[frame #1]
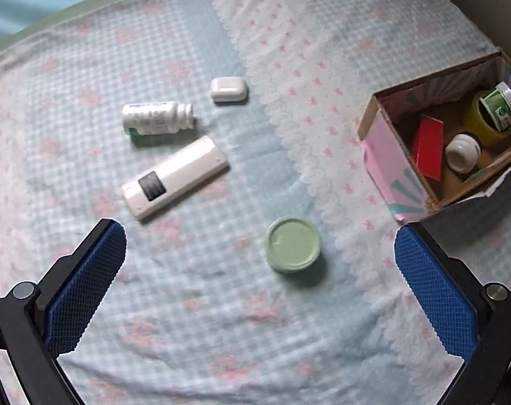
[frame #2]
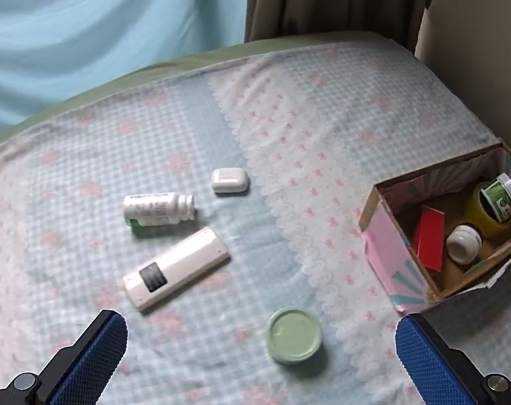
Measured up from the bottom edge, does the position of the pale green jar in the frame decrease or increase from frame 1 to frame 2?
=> Decrease.
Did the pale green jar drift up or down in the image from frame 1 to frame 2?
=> Down.
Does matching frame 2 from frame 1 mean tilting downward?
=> No.
